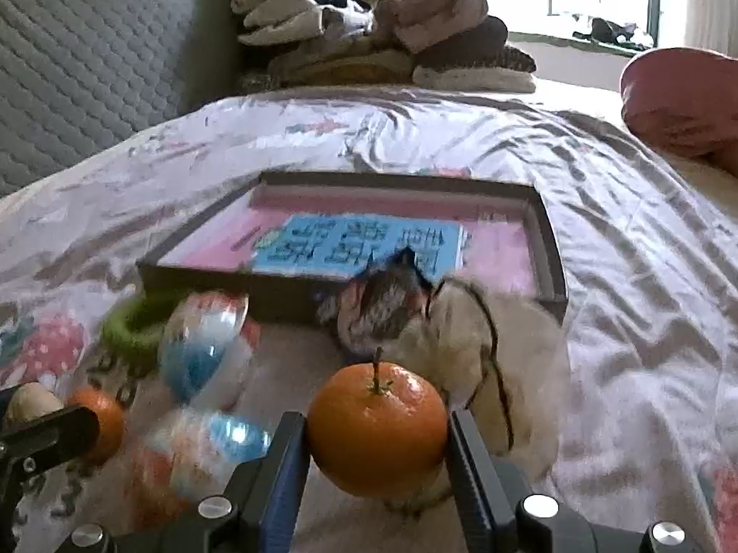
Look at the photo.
Question: So to get the grey quilted headboard at (91, 21) to the orange at (377, 421), are we moving it closer to the camera or farther from the camera?
Answer: Closer.

Question: Relative to the grey quilted headboard at (91, 21), is the orange at (377, 421) on the left or the right in the image?
Answer: Right.

Question: Is the orange at (377, 421) under 5 cm wide? Reply YES or NO.
Answer: YES.

Question: Determine whether the orange at (377, 421) is down or up from the grey quilted headboard at (91, 21) in the image.
Answer: Down.

